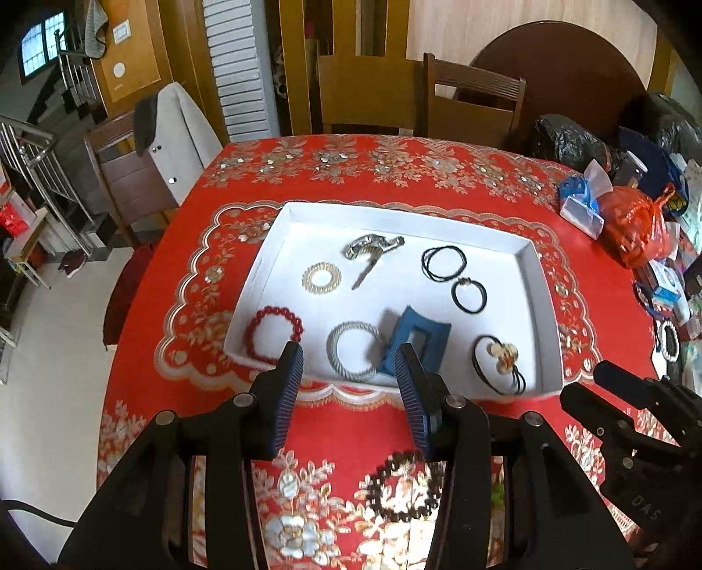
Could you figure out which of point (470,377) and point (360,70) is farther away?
point (360,70)
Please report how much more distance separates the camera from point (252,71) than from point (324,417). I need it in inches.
around 18.9 inches
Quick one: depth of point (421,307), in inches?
around 11.2 inches
